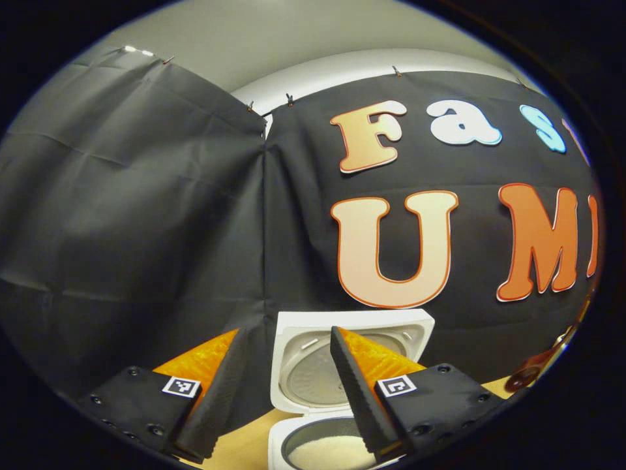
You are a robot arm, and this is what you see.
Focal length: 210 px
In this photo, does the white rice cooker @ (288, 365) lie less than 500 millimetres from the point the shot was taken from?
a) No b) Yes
b
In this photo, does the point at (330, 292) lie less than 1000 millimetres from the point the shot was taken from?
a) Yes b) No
a
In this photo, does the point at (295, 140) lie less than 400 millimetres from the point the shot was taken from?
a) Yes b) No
b
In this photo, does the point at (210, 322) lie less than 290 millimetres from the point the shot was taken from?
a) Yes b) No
b
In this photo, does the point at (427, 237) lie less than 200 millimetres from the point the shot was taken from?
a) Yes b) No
b
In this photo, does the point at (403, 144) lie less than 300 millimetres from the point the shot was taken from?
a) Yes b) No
b
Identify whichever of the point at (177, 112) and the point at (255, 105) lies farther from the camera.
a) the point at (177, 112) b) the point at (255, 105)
b
